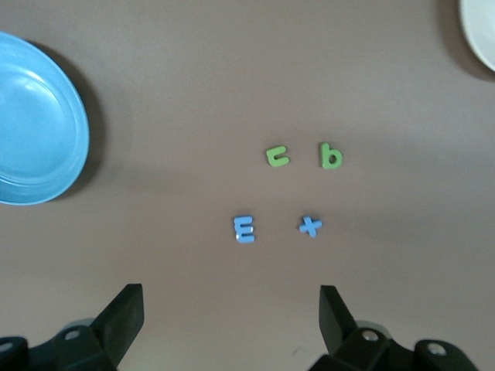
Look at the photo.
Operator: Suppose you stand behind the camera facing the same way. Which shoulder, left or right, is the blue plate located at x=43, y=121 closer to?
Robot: Left
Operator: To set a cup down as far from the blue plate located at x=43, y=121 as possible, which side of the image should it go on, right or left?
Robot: Right
